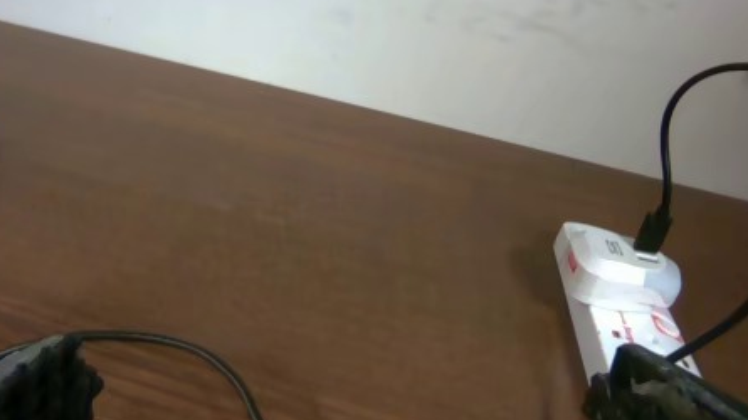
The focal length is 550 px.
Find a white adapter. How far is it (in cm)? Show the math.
Pixel: (621, 283)
Endpoints: (569, 303), (679, 274)
Apparent span = √((679 − 569)² + (303 − 274)²) = 114 px
True span ≈ 7.5 cm
Depth = focal length × true span ÷ apparent span = 550 × 7.5 ÷ 114 = 36.2 cm
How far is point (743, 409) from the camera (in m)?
0.067
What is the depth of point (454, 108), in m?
0.619
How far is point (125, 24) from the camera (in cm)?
62.8
